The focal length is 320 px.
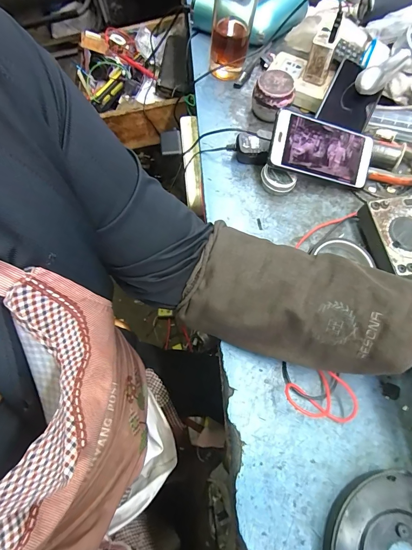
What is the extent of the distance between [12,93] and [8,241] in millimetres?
90

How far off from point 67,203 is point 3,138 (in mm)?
53

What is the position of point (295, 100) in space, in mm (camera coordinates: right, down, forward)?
(147, -285, 519)

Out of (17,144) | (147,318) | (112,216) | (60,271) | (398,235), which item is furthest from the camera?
(147,318)

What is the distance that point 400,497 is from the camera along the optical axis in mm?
321

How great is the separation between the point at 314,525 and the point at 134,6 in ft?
6.883

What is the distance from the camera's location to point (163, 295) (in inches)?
12.79

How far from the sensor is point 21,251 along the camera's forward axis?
216 millimetres

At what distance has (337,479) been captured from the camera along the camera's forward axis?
0.326m

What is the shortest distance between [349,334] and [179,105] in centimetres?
56.9

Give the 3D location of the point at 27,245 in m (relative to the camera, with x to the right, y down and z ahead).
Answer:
(-0.122, -0.020, 0.216)

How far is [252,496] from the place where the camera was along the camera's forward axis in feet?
1.016

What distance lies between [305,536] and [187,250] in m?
0.296

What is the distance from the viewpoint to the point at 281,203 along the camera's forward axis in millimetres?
456

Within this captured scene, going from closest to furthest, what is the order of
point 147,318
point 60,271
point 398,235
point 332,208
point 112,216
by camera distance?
point 60,271
point 112,216
point 398,235
point 332,208
point 147,318

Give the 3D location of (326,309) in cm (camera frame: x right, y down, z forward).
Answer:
(11.2, 3.2, 29.3)

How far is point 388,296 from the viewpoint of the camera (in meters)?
0.277

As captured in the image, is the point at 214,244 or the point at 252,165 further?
the point at 252,165

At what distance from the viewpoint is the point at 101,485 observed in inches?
13.45

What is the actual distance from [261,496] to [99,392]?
189mm

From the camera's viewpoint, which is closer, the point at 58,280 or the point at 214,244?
the point at 58,280

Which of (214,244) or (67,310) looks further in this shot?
(214,244)

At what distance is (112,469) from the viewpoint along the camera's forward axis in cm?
35.0
